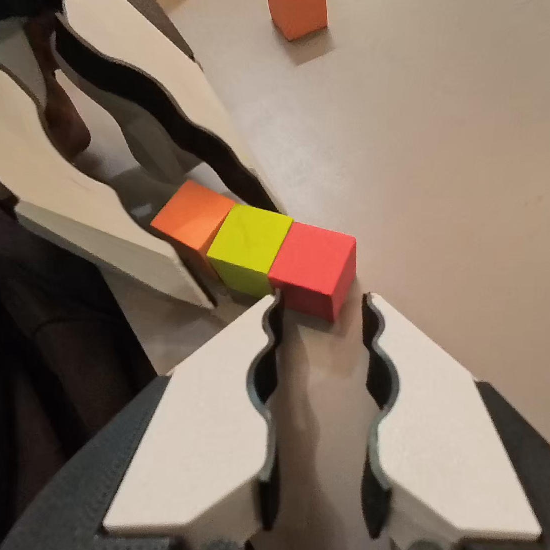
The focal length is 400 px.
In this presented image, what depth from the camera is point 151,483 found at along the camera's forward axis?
0.068 m

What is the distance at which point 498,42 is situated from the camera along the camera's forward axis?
22.2 cm

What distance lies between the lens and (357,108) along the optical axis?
0.217 metres

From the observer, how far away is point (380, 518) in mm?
69

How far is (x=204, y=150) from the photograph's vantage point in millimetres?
169

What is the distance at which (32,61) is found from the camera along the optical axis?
0.168 metres

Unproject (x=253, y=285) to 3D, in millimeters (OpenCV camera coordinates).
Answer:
(-7, 6, 161)

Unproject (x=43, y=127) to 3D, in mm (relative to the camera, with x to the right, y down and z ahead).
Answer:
(-68, -42, 140)

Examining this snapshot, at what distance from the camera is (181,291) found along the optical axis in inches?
5.88

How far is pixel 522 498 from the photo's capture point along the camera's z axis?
0.058m

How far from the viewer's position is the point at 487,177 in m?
0.181
